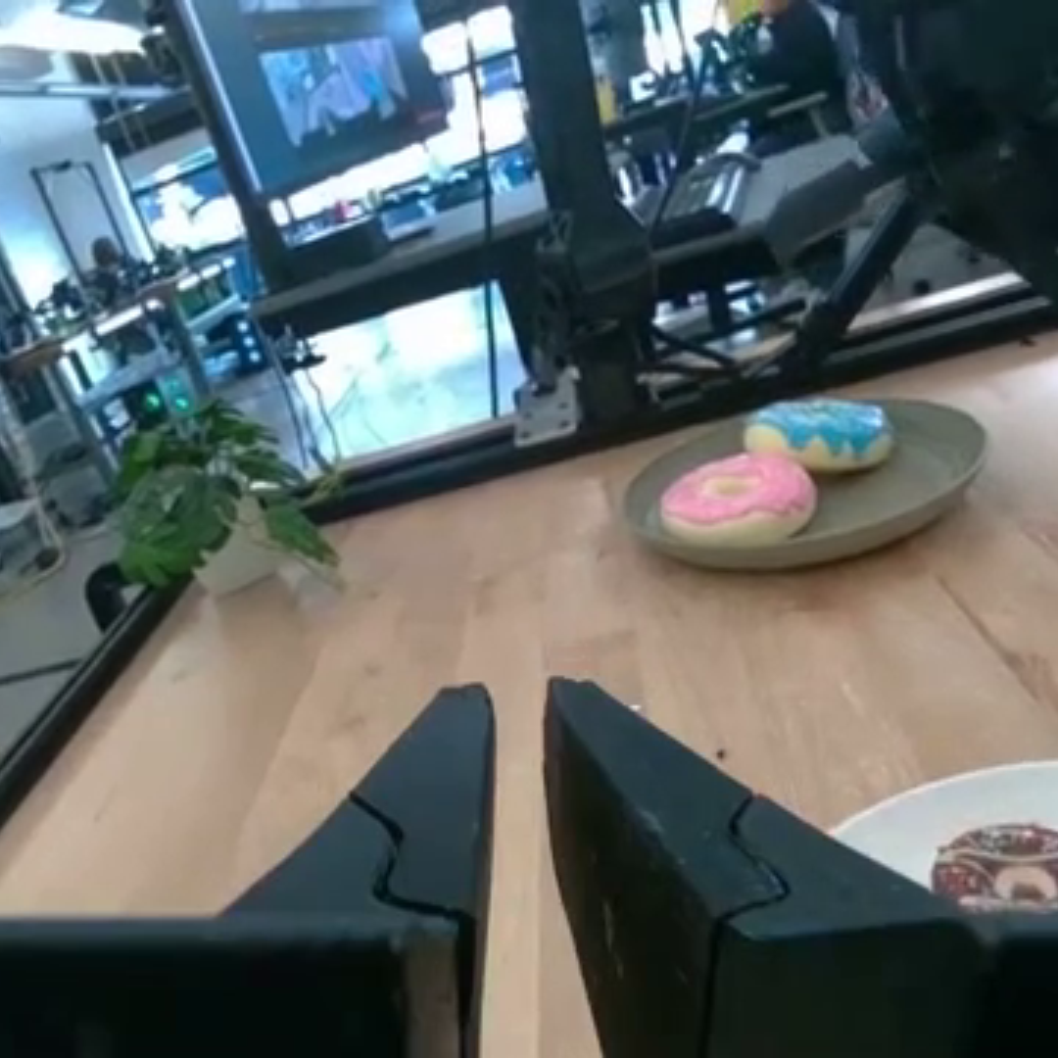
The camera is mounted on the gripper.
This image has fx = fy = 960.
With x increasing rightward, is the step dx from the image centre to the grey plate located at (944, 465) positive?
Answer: yes
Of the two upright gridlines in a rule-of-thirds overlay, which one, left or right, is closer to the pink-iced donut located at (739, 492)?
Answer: right
